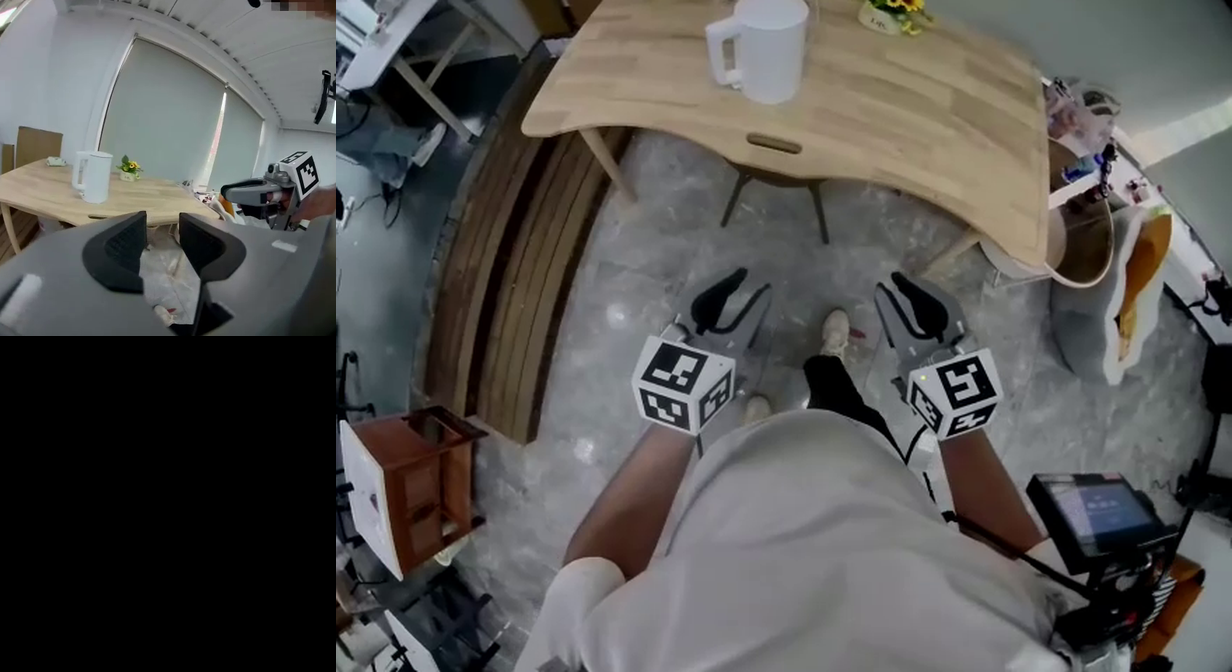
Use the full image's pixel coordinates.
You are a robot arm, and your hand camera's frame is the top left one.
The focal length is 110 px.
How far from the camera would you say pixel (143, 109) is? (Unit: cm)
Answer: 122 cm
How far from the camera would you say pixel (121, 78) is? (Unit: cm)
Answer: 101 cm
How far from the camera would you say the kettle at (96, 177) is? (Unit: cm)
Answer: 44 cm
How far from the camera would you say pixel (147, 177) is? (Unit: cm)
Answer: 114 cm
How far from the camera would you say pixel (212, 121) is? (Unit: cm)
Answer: 169 cm
